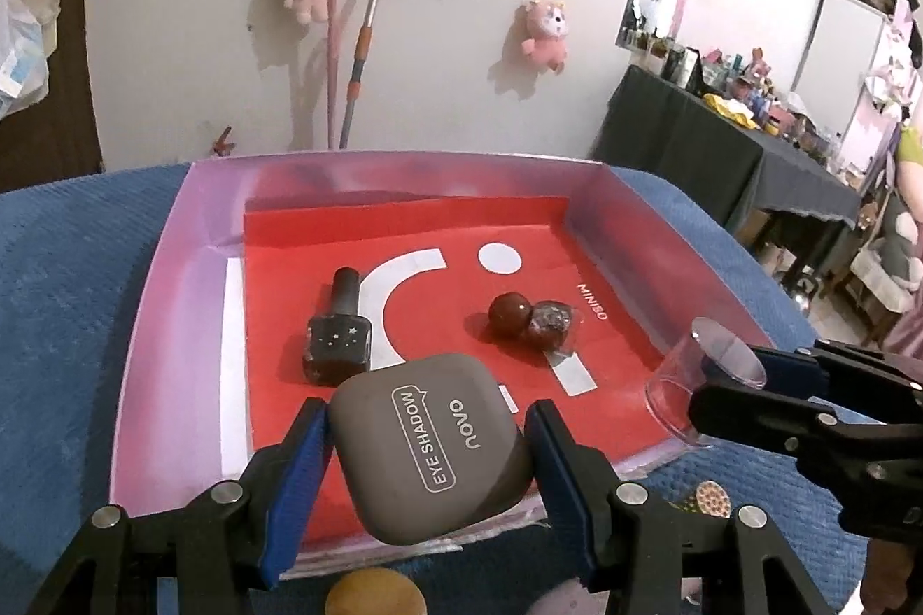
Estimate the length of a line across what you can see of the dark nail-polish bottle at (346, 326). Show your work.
Physical span ≈ 3.4 cm
Opposite edges: (307, 324), (371, 328)
Span in the image = √((371 - 307)² + (328 - 324)²) = 64 px
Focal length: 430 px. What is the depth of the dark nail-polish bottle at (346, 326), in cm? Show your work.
Depth = focal length · physical span / span in the image = 430 · 3.4 / 64 = 22.8 cm
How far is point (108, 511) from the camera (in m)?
0.061
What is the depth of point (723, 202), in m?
1.029
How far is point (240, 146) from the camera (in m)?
1.236
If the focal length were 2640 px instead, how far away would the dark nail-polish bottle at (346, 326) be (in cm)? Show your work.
Depth = focal length · physical span / span in the image = 2640 · 3.4 / 64 = 140.2 cm
